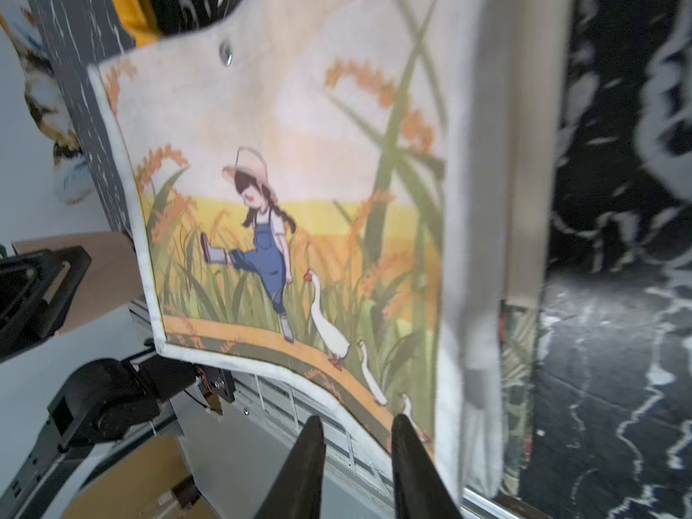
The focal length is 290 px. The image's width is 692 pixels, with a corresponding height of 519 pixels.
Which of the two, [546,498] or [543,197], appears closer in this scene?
[543,197]

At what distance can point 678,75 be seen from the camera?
0.283 ft

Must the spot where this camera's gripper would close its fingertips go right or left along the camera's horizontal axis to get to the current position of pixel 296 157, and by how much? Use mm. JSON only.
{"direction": "left", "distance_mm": 31}

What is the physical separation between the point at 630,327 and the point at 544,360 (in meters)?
0.037

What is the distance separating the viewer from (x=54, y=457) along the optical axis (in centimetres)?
31.9

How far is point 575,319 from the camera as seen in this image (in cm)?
12.2

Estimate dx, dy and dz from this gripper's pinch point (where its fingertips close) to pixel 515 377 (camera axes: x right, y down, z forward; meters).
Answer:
(0.083, 0.005, 0.051)

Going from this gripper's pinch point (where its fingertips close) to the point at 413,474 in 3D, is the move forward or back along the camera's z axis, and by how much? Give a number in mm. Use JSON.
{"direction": "back", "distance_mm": 25}

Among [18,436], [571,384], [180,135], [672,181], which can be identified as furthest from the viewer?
[18,436]

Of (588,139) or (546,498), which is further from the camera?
(546,498)

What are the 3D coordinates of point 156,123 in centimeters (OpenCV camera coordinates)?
(-13.7, -9.2, 21.9)

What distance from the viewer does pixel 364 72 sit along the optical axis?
0.110m

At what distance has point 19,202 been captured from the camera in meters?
0.523

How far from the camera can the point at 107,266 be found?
0.454 m

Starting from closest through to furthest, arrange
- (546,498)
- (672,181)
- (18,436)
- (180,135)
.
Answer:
(672,181) → (546,498) → (180,135) → (18,436)

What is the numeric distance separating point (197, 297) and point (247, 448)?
30.4 cm

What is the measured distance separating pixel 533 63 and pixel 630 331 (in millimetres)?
106

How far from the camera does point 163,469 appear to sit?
0.810 m

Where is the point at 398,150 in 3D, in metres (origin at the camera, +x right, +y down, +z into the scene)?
(0.021, -0.041, 0.116)

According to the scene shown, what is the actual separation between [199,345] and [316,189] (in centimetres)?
21.9

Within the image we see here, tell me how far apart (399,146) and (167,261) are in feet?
0.797

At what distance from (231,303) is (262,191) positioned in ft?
0.346

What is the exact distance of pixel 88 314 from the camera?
0.445m

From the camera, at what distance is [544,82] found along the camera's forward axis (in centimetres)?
10.7

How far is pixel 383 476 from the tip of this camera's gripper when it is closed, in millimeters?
191

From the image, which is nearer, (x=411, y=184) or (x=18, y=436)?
(x=411, y=184)

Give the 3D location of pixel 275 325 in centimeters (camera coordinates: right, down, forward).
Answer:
(-5.6, 4.9, 23.5)
